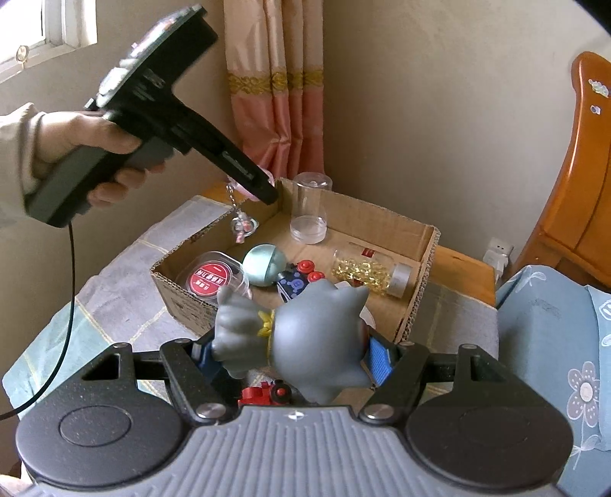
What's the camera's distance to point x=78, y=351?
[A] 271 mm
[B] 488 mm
A
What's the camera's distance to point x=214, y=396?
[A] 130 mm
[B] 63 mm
B
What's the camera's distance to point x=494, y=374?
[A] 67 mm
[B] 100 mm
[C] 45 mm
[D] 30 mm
A
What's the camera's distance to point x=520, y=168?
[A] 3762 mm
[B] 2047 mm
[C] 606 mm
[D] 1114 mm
C
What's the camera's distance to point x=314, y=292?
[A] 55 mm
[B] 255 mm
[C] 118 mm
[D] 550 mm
C
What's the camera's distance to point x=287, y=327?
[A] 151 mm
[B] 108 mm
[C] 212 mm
B
